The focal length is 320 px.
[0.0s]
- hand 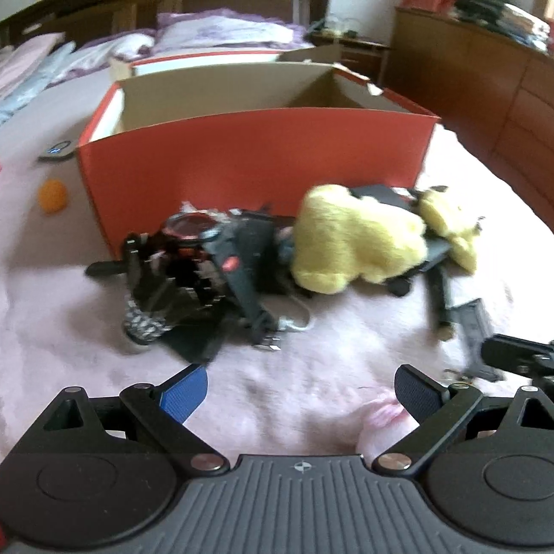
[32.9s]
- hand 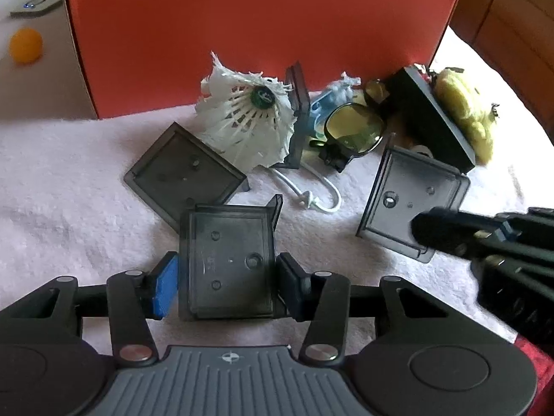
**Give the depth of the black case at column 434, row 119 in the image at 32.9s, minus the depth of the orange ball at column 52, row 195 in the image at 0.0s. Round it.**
-8 centimeters.

